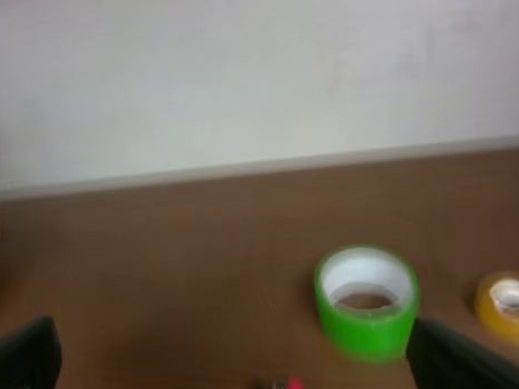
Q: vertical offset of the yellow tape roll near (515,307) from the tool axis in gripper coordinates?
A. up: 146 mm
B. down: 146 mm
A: B.
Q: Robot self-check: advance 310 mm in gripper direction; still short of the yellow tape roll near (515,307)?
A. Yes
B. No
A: B.
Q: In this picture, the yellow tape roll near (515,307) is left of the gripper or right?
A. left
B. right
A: B.
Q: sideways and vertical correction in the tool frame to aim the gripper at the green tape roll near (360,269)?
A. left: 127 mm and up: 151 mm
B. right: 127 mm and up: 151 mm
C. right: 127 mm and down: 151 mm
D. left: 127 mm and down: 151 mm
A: C.
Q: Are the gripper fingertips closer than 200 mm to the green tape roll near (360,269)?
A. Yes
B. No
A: B.
